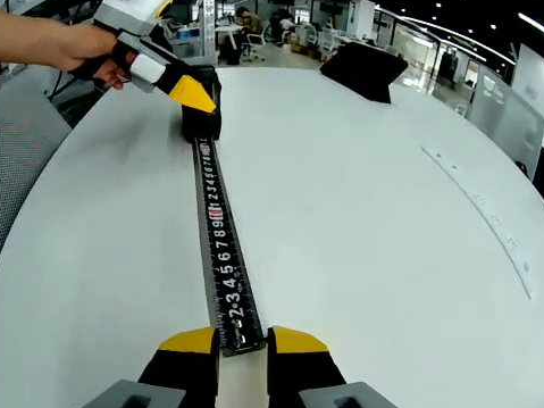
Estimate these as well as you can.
Let me know the depth of the tape measure. Give it in cm. Round it. About 12 centimeters.
Is the breadth of the tape measure smaller than 5 centimeters? (Y/N) Y.
